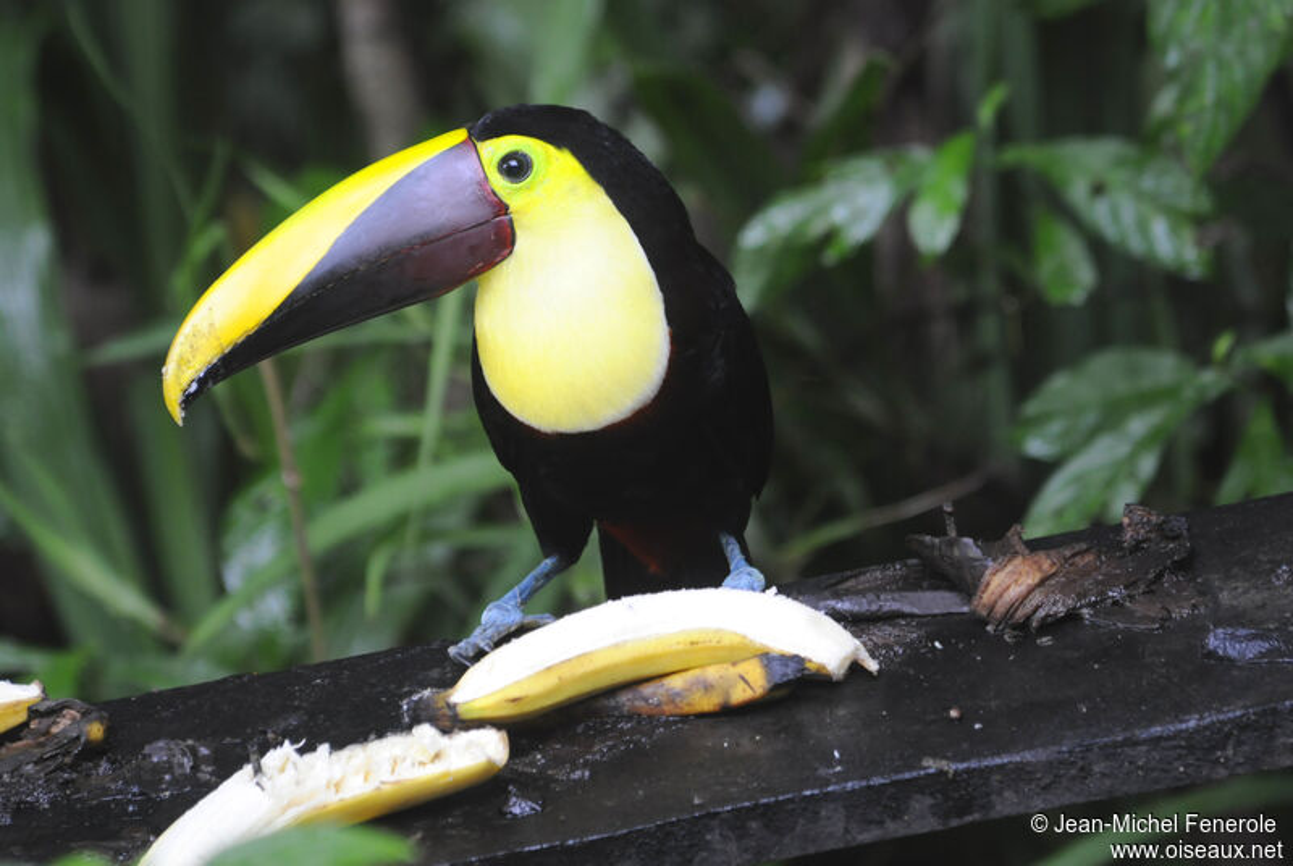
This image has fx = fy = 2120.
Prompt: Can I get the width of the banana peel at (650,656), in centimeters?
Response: 4.5

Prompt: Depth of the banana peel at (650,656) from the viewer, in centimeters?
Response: 85.9

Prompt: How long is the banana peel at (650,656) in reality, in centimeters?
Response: 17.5

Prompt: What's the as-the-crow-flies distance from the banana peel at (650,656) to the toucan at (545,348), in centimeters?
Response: 13.7

